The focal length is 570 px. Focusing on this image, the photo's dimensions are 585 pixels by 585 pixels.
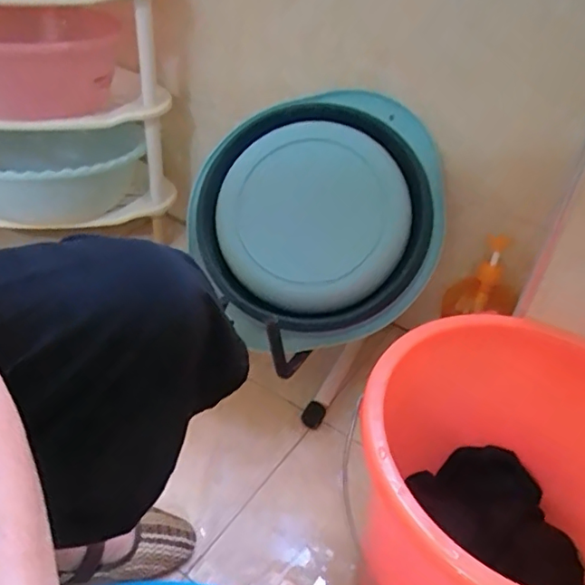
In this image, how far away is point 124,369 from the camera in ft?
1.370

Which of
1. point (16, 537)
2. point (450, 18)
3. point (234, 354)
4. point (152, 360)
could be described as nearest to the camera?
point (16, 537)

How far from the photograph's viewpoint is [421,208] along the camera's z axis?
0.783 meters

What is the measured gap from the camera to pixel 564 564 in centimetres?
62.3

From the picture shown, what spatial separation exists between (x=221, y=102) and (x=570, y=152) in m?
0.642

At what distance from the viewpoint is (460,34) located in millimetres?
937

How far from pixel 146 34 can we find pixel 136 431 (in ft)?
2.369

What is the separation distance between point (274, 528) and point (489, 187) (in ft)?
1.928

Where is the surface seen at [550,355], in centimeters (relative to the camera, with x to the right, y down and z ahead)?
(28.0, 6.8, 61.6)

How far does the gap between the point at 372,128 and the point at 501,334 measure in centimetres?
36.0

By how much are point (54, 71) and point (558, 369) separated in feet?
3.119

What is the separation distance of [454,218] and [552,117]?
393mm

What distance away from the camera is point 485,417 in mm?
702

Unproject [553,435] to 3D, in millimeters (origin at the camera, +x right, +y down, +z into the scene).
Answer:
(300, 164, 652)

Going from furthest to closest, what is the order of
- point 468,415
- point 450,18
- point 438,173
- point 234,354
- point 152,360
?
1. point 450,18
2. point 438,173
3. point 468,415
4. point 234,354
5. point 152,360

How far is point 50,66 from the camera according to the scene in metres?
1.015

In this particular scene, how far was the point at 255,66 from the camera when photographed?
95.3 centimetres

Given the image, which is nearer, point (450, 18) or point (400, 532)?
point (400, 532)

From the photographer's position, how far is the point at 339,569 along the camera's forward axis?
708 millimetres

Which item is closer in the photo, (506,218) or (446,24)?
(506,218)

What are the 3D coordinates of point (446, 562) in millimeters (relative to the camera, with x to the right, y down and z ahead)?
(113, 197, 414)

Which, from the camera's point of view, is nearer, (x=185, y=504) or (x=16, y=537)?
(x=16, y=537)

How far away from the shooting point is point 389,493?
45.7cm
